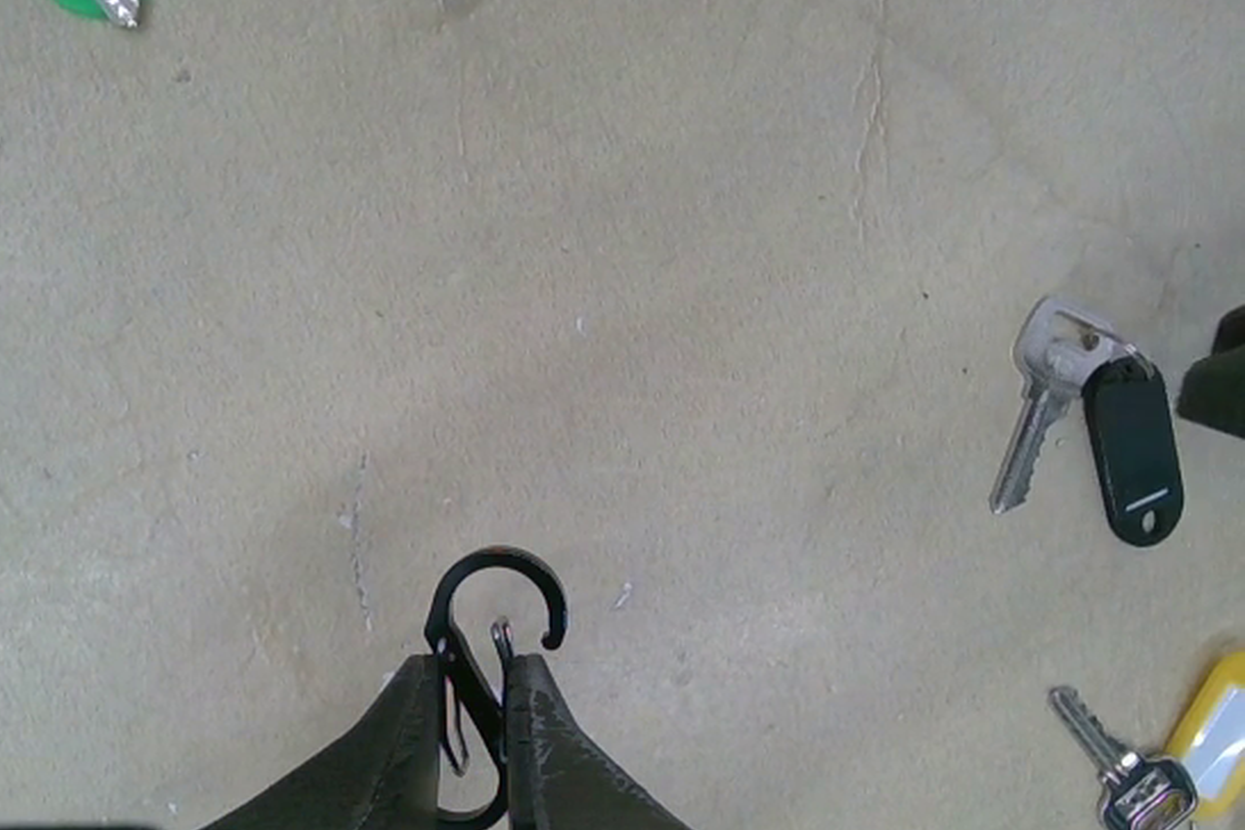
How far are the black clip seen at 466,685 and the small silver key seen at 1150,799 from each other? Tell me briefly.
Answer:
Straight line: 19.6 centimetres.
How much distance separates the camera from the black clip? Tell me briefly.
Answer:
Estimated at 14.6 centimetres.
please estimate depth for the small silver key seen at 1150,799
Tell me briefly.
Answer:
Somewhere near 22.8 centimetres.
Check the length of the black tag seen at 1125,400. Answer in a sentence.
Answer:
I'd put the black tag seen at 1125,400 at 4.9 centimetres.
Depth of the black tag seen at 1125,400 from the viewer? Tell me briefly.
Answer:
21.5 centimetres, roughly.
